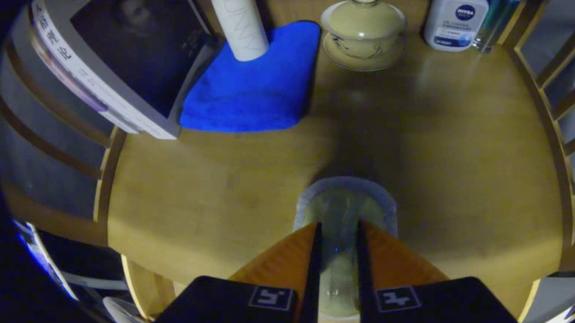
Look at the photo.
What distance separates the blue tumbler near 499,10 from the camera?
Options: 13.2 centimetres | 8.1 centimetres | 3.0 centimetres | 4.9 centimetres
13.2 centimetres
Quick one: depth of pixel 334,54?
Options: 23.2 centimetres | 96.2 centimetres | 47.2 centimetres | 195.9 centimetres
23.2 centimetres
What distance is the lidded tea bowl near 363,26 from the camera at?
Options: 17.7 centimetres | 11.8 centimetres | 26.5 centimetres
17.7 centimetres
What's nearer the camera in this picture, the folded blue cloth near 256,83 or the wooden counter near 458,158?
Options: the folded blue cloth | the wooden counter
the wooden counter
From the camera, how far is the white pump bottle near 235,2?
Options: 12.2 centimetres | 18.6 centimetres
18.6 centimetres
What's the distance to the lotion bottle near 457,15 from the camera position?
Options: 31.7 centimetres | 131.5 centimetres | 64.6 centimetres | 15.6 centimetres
15.6 centimetres
